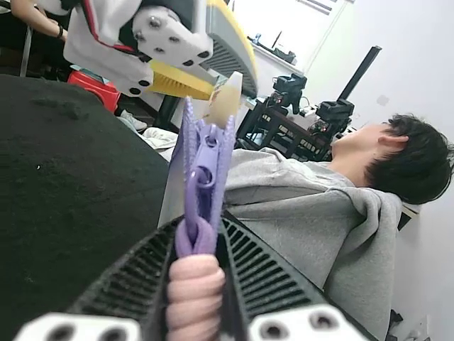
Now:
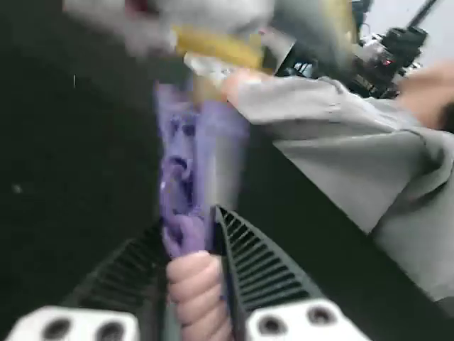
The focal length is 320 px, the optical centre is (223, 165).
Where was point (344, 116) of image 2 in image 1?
[285, 180]
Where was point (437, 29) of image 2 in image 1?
[364, 98]
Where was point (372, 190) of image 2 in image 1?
[318, 245]
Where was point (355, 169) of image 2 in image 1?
[300, 226]
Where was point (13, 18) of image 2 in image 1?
out of view
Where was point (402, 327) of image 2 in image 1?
out of view
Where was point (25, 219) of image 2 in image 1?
out of view
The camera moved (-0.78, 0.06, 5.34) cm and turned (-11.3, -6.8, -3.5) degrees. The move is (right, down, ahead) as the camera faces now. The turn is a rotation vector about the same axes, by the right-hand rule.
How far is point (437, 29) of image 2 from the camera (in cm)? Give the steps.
Match in image 1: (364, 98)
Lens distortion: small
Corrected for the turn = (364, 98) rotated by (11.3, 6.8, 3.5) degrees = (430, 33)
Disparity in x = 430 − 437 = -7 px, too small to triangulate
Estimated depth ≈ 153.7 cm
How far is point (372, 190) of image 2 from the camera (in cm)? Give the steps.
Match in image 1: (318, 245)
Lens distortion: small
Corrected for the turn = (318, 245) rotated by (11.3, 6.8, 3.5) degrees = (354, 189)
Disparity in x = 354 − 372 = -18 px
Pixels from centre = 354 − 223 = 131 px
Depth = (focal length × move right − pixels from centre × move ahead) / disparity = (320 × (-0.78) − 131 × 5.34) / (-18) = (-249.6 − 699.54) / (-18) = -949.14 / (-18) = 52.7 cm
